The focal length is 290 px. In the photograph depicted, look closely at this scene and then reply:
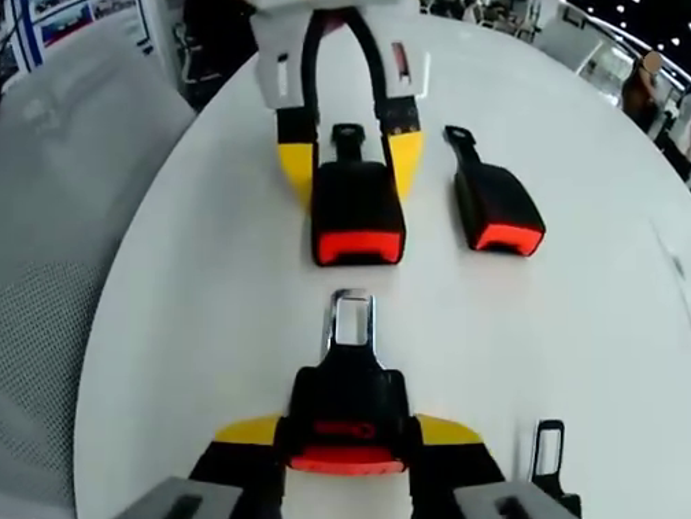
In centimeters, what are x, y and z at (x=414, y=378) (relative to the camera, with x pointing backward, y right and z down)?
(-13.3, 3.5, 5.8)

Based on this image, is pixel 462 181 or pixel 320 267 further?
pixel 462 181

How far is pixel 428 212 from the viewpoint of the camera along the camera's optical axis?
196mm

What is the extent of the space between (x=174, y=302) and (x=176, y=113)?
255mm

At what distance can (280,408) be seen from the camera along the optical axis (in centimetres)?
12.4

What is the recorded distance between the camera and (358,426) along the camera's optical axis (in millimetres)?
97

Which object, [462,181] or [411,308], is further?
[462,181]

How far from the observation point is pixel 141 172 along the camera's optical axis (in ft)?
0.77

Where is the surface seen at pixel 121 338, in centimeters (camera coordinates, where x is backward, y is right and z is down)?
(-14.0, -14.3, 4.6)

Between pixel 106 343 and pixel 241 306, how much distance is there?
0.341ft

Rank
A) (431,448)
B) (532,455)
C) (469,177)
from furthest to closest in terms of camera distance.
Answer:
1. (469,177)
2. (532,455)
3. (431,448)

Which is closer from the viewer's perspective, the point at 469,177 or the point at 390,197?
the point at 390,197

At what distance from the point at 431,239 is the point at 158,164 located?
0.915 ft

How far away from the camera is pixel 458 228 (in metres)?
0.19

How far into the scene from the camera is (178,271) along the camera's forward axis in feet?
0.55

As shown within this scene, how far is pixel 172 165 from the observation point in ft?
0.78

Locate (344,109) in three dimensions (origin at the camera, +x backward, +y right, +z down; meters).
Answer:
(-0.284, 0.001, -0.162)

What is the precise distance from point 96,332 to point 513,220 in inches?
11.11

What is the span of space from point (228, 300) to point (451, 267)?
135 millimetres

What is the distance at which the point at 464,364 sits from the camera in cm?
13.7

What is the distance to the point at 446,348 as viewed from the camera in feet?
0.47

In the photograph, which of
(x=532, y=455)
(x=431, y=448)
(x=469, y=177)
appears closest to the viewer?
(x=431, y=448)

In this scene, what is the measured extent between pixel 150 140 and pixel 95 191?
3.47 inches
